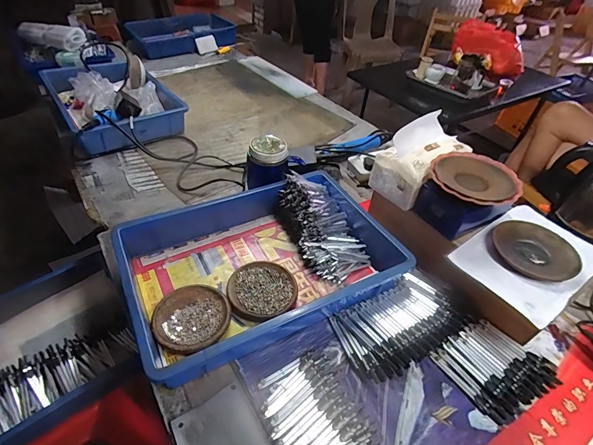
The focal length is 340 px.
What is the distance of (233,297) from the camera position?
546 millimetres

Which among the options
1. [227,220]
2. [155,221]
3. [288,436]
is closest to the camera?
[288,436]

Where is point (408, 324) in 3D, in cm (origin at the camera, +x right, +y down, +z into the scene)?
(17.1, 15.7, 53.9)

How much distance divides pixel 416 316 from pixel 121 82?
107.2cm

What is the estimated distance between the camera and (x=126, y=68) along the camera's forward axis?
1.028m

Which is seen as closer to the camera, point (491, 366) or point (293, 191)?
point (491, 366)

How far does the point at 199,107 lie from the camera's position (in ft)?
3.374

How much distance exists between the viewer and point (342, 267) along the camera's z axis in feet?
2.020

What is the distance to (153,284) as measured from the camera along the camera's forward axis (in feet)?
1.829

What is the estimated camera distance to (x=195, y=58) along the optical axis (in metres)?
1.314

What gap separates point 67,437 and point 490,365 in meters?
0.680

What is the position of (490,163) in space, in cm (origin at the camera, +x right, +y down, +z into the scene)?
(31.9, -9.9, 58.7)

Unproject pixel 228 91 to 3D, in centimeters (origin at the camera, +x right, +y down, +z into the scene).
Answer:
(-22.9, -43.8, 112.5)

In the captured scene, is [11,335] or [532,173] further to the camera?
[532,173]

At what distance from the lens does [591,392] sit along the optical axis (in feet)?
1.676

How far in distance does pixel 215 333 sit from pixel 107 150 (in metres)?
0.584

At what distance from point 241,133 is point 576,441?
2.905 feet

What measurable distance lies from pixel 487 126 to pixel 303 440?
2.498 metres

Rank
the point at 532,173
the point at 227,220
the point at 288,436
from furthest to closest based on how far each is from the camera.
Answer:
the point at 532,173 > the point at 227,220 > the point at 288,436

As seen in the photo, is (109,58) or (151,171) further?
(109,58)

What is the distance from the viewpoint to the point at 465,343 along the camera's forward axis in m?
0.540

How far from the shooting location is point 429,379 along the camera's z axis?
19.87 inches

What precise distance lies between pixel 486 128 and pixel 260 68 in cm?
178.1
